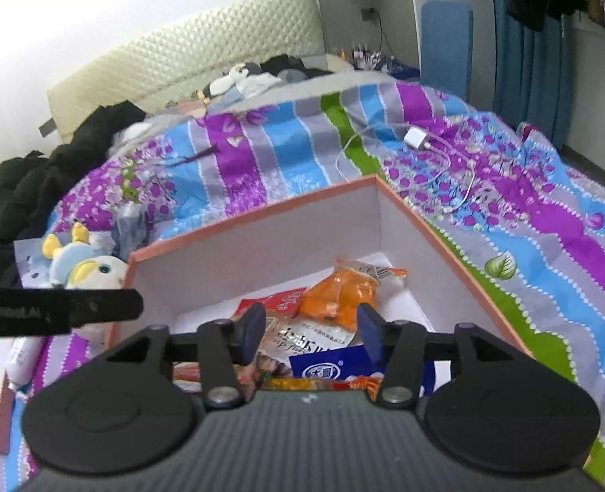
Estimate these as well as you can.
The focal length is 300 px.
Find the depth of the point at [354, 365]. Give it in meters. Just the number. 0.210
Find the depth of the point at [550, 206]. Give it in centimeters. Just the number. 35.8
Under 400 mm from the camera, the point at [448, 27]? no
